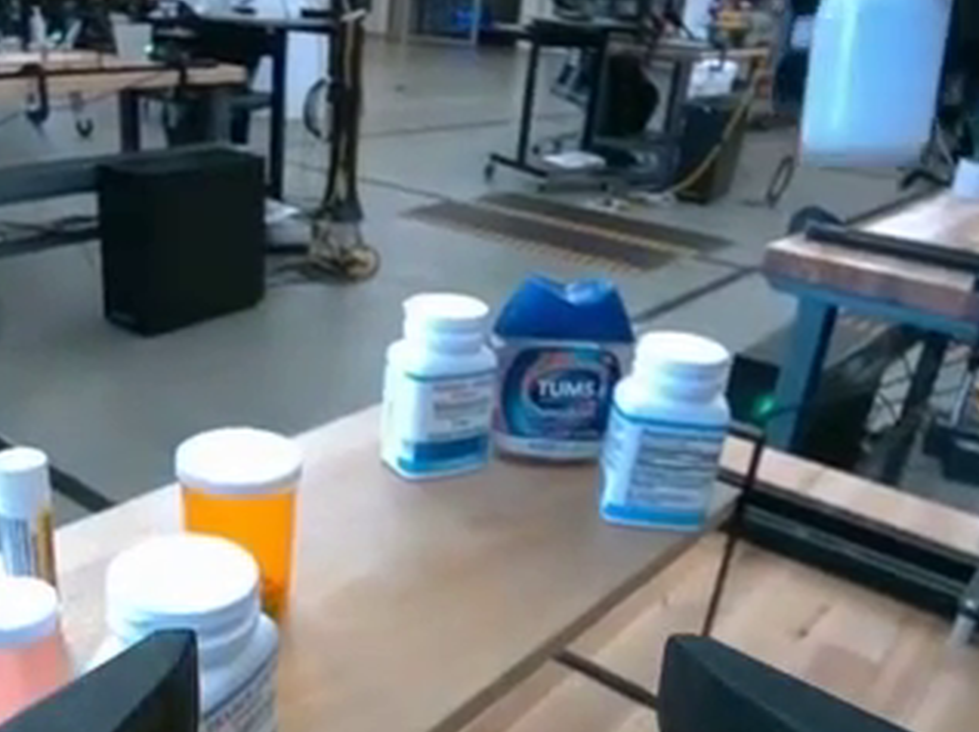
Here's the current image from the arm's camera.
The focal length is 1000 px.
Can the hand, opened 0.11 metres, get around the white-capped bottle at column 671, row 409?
yep
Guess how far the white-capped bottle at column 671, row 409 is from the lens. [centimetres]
44.1 centimetres
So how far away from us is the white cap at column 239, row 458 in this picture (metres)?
0.356 metres
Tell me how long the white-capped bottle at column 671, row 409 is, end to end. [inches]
3.5 inches
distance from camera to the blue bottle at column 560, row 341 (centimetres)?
49.0 centimetres
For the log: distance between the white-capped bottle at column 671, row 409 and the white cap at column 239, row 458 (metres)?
0.201 metres
